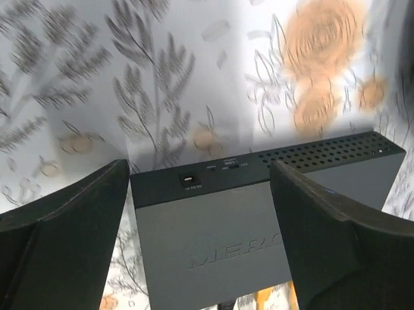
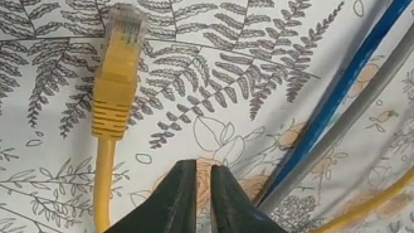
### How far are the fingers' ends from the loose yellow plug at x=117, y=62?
1.7 inches, roughly.

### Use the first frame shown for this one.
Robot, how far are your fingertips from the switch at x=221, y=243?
Around 1.9 inches, I'd say.

